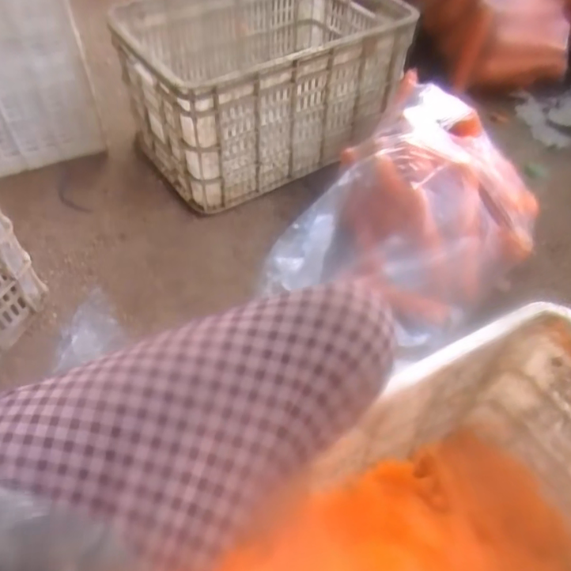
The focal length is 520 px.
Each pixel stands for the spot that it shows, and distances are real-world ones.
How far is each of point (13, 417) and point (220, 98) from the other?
68.9cm

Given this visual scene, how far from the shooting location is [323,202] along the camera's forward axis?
2.796 feet

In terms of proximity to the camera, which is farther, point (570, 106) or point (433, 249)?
point (570, 106)

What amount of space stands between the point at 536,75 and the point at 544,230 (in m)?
0.521

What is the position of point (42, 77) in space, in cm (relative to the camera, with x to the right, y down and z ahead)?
(-49.8, -42.4, 106.7)

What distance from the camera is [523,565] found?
600mm

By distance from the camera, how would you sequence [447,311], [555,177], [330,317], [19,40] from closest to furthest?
[330,317]
[447,311]
[19,40]
[555,177]

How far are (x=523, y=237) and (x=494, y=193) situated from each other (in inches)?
3.39

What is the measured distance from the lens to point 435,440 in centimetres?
69.4

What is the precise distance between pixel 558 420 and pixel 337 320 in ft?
1.322

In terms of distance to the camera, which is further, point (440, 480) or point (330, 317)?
point (440, 480)

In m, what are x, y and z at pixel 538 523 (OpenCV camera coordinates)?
(0.319, 0.301, 0.644)

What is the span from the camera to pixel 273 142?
102.9 cm

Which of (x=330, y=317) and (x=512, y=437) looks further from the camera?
(x=512, y=437)

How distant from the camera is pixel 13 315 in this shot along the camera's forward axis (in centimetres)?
85.0

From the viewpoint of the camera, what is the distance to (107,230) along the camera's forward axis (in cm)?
104.4

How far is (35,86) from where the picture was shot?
107.3 cm

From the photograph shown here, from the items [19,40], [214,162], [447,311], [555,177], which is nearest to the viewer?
[447,311]

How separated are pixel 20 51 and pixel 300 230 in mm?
685

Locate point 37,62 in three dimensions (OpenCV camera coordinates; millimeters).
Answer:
(-502, -449, 1057)

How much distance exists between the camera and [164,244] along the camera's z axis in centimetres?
102.0

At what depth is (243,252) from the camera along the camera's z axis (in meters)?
0.983

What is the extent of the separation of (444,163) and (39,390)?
734 millimetres
